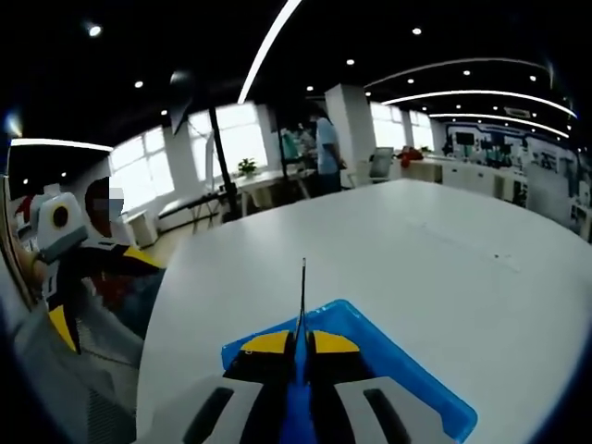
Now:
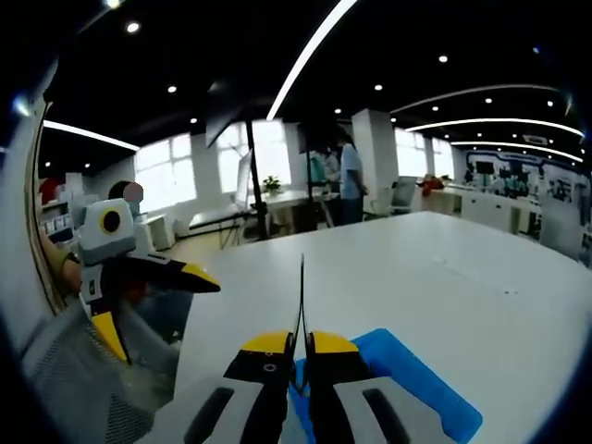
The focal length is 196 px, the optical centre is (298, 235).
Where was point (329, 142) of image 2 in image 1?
[301, 119]
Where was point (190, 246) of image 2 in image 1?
[171, 239]
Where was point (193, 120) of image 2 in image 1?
[164, 112]
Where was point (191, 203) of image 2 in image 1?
[170, 195]
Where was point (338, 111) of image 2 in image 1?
[310, 88]
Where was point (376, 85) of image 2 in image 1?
[348, 60]
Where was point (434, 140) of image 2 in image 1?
[411, 112]
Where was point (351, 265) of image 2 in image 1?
[322, 235]
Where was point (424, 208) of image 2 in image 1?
[402, 177]
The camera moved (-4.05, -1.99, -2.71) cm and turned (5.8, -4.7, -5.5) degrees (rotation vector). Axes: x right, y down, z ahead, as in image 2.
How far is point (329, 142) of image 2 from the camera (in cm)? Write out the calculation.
Same point in image 1: (301, 119)
Lens distortion: too large to triangulate
Estimated depth ≈ 161.2 cm
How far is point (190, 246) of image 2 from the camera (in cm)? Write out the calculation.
Same point in image 1: (171, 239)
Lens distortion: too large to triangulate
Estimated depth ≈ 326.7 cm
